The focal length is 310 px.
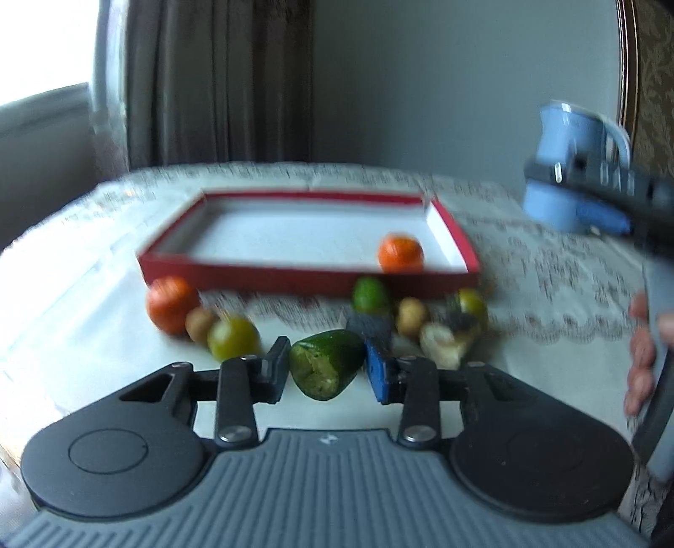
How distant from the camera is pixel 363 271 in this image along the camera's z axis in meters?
0.247

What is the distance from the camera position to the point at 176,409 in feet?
0.230

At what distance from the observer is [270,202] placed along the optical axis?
0.411 metres

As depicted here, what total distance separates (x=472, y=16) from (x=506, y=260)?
1.031 meters

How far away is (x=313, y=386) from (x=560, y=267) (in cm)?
38.0

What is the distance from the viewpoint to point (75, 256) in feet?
1.009

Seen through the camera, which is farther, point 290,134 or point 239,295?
point 290,134

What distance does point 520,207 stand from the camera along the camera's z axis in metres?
0.520

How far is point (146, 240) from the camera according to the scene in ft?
1.137

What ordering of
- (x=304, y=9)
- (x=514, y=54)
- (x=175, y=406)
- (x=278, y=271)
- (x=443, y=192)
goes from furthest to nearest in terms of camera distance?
(x=304, y=9), (x=514, y=54), (x=443, y=192), (x=278, y=271), (x=175, y=406)

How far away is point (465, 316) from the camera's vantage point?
0.665ft

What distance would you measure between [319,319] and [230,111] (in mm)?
905

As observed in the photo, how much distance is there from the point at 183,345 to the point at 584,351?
34.0cm

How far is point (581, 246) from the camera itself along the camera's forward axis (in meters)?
0.397

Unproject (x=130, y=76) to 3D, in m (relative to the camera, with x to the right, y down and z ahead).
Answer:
(-0.503, -0.485, 0.568)

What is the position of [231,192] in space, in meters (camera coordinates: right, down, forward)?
(-0.133, -0.103, 0.406)

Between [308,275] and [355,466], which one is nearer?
[355,466]

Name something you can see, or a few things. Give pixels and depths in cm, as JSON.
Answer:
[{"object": "green fruit", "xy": [371, 295], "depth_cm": 22.6}, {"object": "dark block", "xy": [371, 326], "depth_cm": 19.3}, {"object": "small brown fruit", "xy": [200, 324], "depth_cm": 20.5}, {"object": "red tray", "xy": [294, 276], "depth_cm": 25.3}]
